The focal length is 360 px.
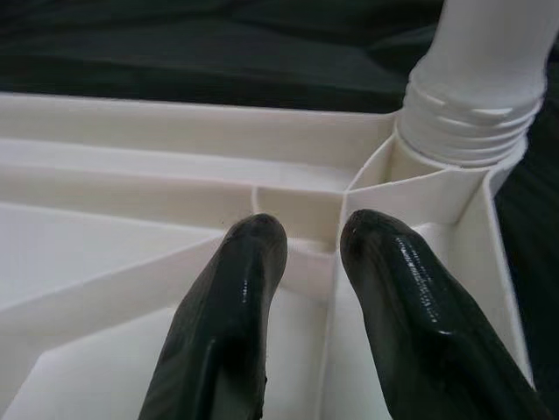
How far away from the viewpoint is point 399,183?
140mm

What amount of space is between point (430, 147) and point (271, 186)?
0.230 ft

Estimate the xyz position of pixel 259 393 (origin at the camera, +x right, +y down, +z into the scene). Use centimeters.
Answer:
(-0.4, 3.3, 6.4)

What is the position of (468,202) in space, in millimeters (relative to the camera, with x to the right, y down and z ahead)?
(79, -3, 148)

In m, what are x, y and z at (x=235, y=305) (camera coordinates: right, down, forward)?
(-0.008, 0.017, 0.062)

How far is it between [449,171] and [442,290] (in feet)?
0.298

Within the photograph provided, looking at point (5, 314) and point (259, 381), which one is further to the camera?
point (5, 314)

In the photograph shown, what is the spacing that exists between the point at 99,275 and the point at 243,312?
0.103 m

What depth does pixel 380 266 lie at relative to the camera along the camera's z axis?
0.072 m

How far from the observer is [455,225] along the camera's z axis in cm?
15.2

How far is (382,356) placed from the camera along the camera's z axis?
69 mm

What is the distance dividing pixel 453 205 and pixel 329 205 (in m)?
0.052

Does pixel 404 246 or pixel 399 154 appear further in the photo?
pixel 399 154

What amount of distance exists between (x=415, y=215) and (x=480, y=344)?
0.325 ft

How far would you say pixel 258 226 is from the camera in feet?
0.282

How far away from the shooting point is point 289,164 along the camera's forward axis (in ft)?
0.622

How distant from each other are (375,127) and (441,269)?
0.113 m

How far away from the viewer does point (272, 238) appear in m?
0.086

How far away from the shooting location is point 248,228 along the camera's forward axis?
0.279 ft

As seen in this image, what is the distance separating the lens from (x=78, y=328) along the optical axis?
0.447 ft

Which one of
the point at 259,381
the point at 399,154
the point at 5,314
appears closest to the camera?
the point at 259,381

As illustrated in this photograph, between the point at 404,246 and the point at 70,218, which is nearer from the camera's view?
the point at 404,246

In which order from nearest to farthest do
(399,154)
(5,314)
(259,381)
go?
(259,381) < (5,314) < (399,154)
